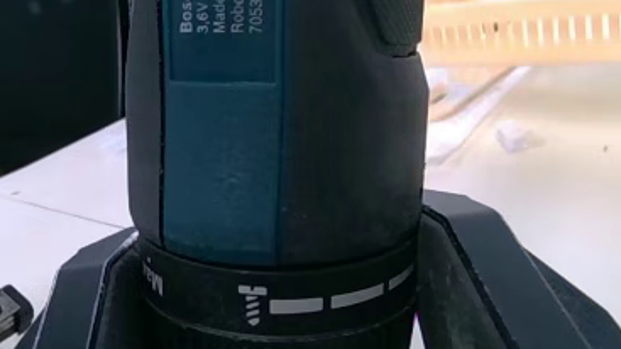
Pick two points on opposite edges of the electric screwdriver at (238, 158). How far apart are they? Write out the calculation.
Actual span ≈ 3.5 cm
Endpoints: (129, 158), (422, 158)
Apparent span = 422 − 129 = 293 px
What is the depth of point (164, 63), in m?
0.07
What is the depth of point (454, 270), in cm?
7.4
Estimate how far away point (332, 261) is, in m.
0.07
